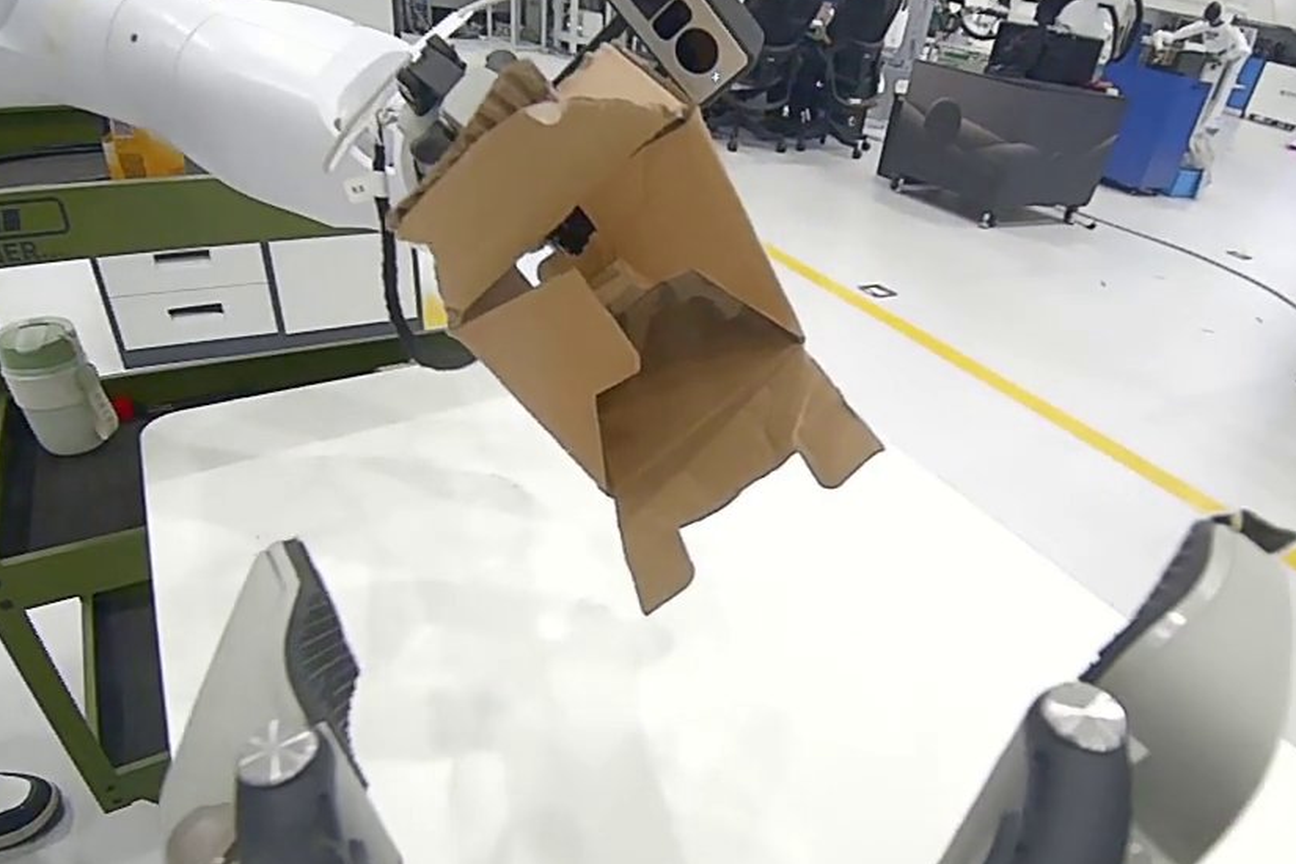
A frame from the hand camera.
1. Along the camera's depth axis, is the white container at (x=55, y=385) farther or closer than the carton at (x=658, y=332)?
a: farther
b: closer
a
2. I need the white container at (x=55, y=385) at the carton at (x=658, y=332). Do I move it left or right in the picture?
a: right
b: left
a
